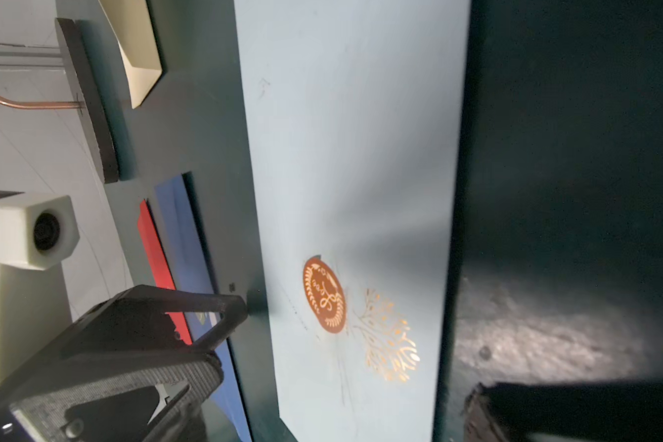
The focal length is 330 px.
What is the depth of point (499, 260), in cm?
8.1
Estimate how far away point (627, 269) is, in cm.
6.3
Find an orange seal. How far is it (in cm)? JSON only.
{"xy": [324, 295], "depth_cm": 14.2}
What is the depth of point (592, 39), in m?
0.059
